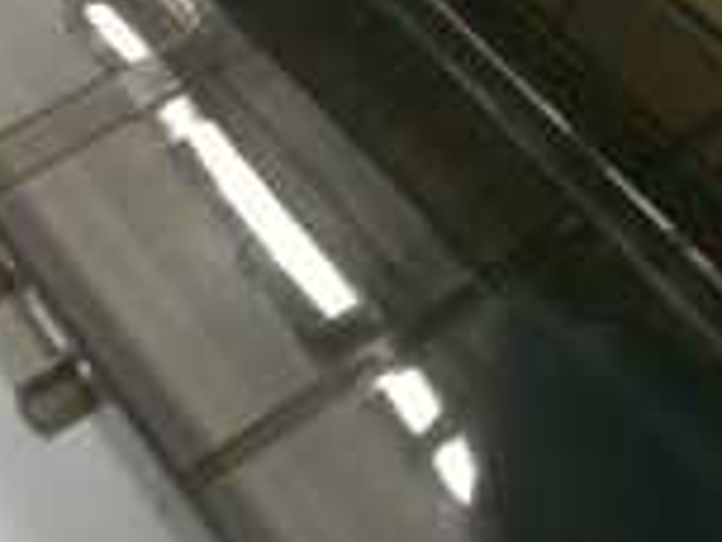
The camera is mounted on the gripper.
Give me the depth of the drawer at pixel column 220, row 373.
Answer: roughly 260mm
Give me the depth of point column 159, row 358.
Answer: roughly 258mm
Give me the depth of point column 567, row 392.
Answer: roughly 91mm
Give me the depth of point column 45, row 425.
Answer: roughly 161mm
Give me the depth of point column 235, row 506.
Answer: roughly 244mm
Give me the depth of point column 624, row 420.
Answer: roughly 84mm
